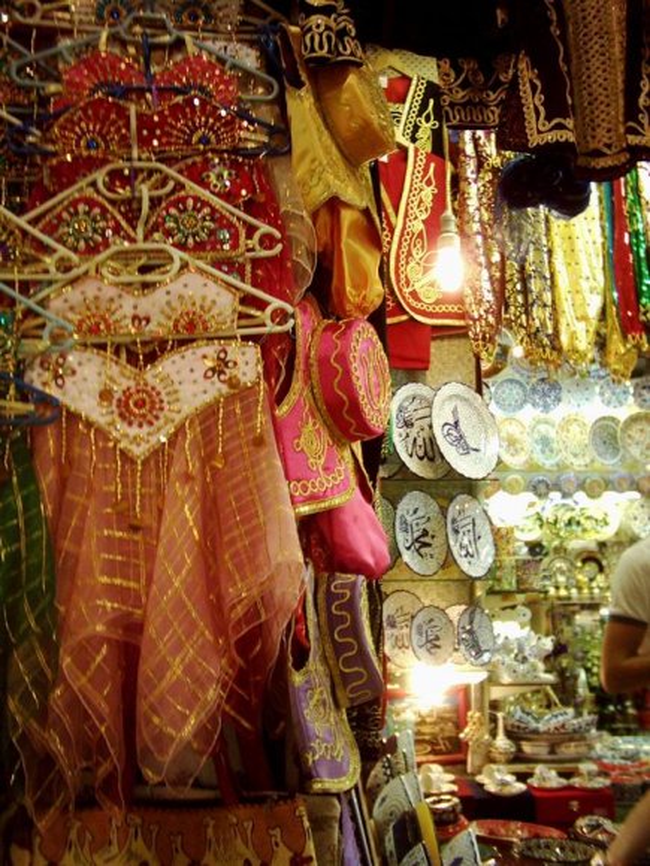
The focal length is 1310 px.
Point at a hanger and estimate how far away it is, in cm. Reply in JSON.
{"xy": [132, 36], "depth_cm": 183.7}
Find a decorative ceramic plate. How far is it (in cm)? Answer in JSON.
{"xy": [465, 430], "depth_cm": 336.3}
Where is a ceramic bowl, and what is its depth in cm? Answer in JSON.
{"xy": [555, 851], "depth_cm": 267.7}
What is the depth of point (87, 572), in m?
1.652
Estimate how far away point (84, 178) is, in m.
1.778
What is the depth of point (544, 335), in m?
3.975
